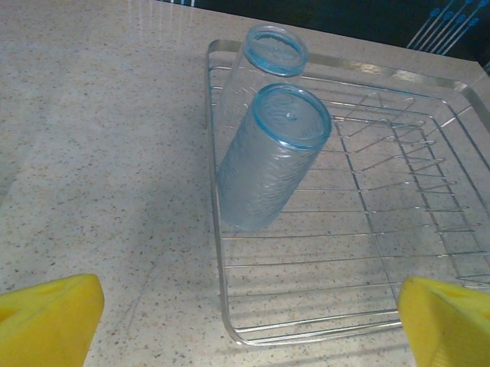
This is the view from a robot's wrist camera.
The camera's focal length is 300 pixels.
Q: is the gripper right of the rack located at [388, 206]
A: nope
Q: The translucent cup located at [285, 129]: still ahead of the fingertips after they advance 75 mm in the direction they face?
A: yep
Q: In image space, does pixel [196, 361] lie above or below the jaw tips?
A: below
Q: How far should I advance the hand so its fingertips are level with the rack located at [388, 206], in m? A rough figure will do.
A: 0.30 m
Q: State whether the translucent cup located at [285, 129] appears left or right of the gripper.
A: right
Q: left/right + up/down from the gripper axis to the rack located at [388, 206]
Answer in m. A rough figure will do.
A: right 0.20 m, then down 0.15 m
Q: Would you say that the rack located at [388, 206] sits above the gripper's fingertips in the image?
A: yep
